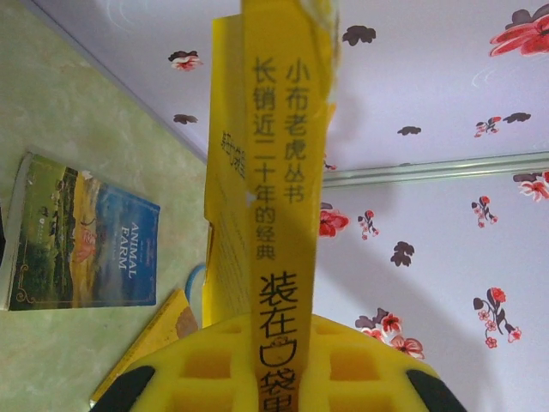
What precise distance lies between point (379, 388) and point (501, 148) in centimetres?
79.3

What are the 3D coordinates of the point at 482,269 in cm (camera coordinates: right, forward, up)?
(42.8, 68.8, -13.2)

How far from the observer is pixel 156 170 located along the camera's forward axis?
535 mm

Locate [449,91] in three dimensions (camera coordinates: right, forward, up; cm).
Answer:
(26.8, 51.4, 17.6)

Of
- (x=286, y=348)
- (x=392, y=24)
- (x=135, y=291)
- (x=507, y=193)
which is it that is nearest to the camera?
(x=286, y=348)

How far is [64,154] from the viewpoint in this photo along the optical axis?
37.1cm

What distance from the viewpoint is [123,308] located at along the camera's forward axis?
0.44 meters

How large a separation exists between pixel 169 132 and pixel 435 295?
0.62 m

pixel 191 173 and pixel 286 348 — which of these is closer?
pixel 286 348

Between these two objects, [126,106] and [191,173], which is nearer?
[126,106]

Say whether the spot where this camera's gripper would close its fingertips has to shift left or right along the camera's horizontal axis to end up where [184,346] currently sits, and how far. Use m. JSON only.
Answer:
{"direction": "left", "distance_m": 0.020}

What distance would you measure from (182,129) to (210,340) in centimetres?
58.2

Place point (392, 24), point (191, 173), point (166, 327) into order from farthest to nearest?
point (191, 173), point (166, 327), point (392, 24)

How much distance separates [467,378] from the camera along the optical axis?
0.64m

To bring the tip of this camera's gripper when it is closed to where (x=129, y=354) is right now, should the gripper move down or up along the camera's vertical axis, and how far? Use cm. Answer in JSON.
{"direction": "down", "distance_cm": 16.4}

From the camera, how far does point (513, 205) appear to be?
0.71m

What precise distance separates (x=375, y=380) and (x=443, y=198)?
77.9 centimetres

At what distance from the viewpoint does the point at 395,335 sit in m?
0.70

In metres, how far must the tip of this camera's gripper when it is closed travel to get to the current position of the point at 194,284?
0.56

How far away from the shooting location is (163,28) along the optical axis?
1.310 ft

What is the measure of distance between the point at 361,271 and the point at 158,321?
45.1cm

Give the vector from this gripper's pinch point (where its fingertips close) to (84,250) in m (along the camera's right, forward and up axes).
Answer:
(-0.209, 0.272, -0.019)

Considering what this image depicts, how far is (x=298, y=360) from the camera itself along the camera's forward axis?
0.223 feet

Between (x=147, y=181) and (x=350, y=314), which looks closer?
(x=147, y=181)

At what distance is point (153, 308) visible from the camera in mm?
501

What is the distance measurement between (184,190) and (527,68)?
562 mm

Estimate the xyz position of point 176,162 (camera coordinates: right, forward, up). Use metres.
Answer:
(-0.173, 0.593, 0.076)
